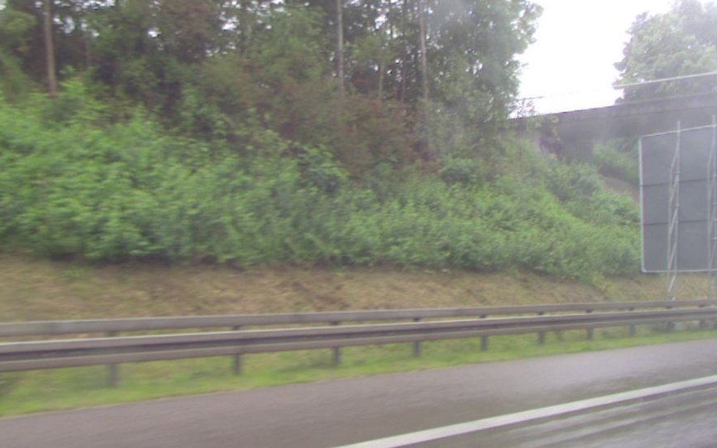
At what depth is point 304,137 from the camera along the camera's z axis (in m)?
25.3

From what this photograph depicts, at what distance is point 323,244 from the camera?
18.9m

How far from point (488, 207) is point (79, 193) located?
15.5 metres

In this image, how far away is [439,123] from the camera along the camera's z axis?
32895 mm

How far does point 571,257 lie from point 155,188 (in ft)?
52.0

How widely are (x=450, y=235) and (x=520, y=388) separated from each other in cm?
1090

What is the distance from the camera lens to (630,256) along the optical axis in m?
29.4

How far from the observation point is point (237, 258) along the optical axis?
56.1 ft

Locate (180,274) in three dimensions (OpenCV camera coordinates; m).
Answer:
(-3.52, 0.95, 15.67)

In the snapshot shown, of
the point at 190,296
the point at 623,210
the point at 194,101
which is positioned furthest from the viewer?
the point at 623,210

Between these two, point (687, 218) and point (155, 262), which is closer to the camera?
point (155, 262)

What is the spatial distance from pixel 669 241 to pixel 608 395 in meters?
17.8

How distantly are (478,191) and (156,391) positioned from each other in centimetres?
1940

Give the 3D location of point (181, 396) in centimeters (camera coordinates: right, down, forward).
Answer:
(-212, 198, 942)

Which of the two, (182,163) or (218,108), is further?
(218,108)

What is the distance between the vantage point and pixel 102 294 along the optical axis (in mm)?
13988

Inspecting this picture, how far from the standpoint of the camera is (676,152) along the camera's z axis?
26.6m

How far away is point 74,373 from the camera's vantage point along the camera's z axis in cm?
1123

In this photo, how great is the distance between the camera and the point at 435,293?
67.3 ft

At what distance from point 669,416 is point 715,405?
912mm

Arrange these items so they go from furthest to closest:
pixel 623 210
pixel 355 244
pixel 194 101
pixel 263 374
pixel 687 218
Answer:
pixel 623 210 → pixel 687 218 → pixel 194 101 → pixel 355 244 → pixel 263 374

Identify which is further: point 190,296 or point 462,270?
point 462,270

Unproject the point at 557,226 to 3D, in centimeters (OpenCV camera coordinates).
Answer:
(740, 12, 3157)
